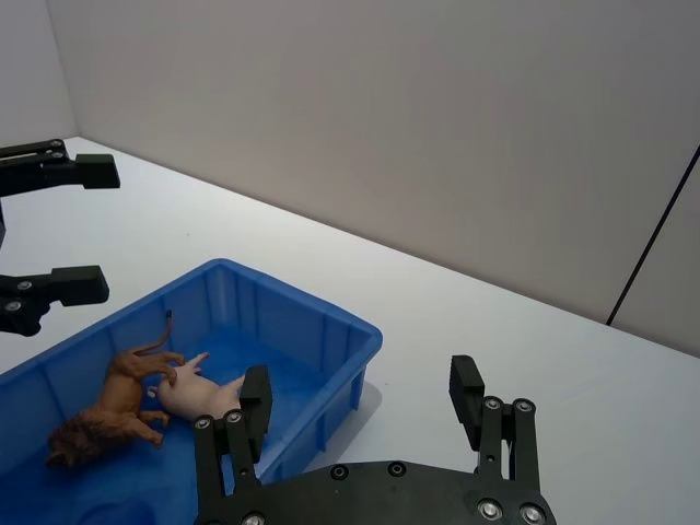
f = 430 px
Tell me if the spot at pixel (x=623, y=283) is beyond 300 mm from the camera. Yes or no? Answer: Yes.
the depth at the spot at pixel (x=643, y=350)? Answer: ~438 mm.
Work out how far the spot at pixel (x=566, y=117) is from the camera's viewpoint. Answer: ~414 mm.
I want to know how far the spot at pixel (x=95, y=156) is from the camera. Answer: ~227 mm.
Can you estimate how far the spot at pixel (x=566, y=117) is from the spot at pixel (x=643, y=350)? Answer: ~250 mm.
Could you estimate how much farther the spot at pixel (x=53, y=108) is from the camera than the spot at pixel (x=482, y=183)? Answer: ~315 mm.
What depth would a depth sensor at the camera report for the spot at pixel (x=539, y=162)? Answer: ~443 mm.
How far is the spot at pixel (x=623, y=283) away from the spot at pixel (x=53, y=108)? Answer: ~963 mm.
